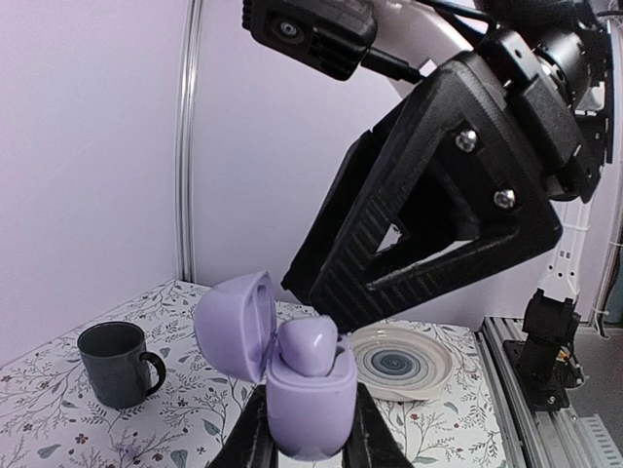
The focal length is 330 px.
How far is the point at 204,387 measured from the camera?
0.408 meters

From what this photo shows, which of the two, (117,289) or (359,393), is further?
(117,289)

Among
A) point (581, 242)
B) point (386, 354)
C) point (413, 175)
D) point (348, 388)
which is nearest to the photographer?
point (348, 388)

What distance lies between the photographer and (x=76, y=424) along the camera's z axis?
286 millimetres

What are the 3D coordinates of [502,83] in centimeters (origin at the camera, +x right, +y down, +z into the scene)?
(6.2, -4.6, 8.6)

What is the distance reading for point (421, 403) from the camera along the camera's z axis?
39.2 centimetres

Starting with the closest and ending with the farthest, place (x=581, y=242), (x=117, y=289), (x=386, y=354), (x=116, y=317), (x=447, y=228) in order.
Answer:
(x=447, y=228) < (x=581, y=242) < (x=386, y=354) < (x=116, y=317) < (x=117, y=289)

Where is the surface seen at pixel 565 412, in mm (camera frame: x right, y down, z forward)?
(363, 260, 323)

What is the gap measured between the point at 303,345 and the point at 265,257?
70.5cm

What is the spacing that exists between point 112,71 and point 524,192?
684mm

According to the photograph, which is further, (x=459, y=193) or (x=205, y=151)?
(x=205, y=151)

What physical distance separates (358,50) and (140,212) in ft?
2.210

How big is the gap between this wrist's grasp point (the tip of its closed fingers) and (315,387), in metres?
0.040

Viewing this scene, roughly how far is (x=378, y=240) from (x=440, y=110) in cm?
3.9

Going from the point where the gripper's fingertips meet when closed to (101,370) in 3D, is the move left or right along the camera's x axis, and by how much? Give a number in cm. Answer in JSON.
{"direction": "left", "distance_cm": 24.2}

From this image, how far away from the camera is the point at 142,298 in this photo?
0.658 metres

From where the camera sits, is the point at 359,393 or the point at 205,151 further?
the point at 205,151

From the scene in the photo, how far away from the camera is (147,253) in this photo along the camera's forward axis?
693 millimetres

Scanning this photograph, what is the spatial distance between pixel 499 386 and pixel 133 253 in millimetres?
739

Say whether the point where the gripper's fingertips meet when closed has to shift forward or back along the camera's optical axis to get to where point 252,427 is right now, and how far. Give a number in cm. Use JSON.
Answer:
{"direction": "back", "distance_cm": 2.3}

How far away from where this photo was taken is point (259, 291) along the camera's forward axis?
84 mm

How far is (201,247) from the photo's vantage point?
80.8 cm

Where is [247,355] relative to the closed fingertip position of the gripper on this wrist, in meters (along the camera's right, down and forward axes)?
(-0.014, -0.024, -0.025)

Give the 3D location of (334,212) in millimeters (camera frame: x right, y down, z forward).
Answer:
(11, -7, 140)

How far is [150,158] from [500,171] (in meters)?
0.726

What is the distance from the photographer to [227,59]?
0.699 m

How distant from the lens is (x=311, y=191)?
0.701 metres
